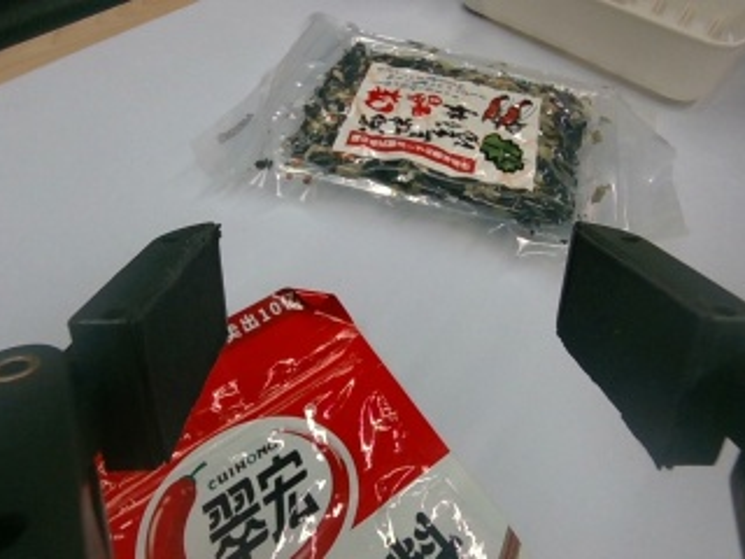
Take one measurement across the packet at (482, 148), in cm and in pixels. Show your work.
Real size ≈ 27.8 cm
Opposite edges: (251, 93), (677, 195)
Apparent size = √((677 − 251)² + (195 − 93)²) = 438 px
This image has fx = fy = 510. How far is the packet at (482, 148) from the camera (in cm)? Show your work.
Depth = focal length × real size / apparent size = 510 × 27.8 / 438 = 32.4 cm
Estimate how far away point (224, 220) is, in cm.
28.2
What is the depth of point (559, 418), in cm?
22.5
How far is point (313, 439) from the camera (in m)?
0.21
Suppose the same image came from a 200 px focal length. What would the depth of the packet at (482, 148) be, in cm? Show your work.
Depth = focal length × real size / apparent size = 200 × 27.8 / 438 = 12.7 cm
